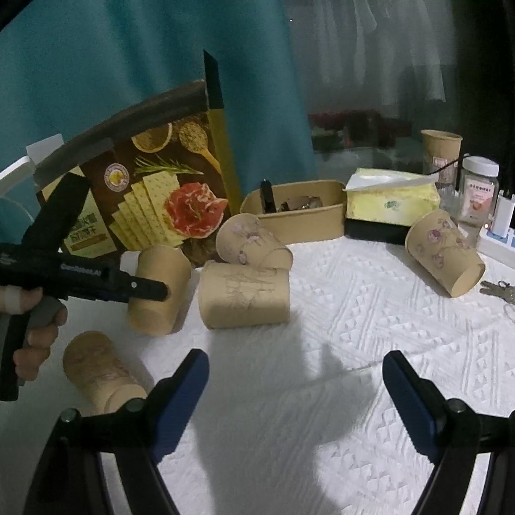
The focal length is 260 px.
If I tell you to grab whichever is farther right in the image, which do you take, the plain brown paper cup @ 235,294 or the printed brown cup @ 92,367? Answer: the plain brown paper cup
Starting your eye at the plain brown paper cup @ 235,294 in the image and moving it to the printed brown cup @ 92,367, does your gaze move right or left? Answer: left
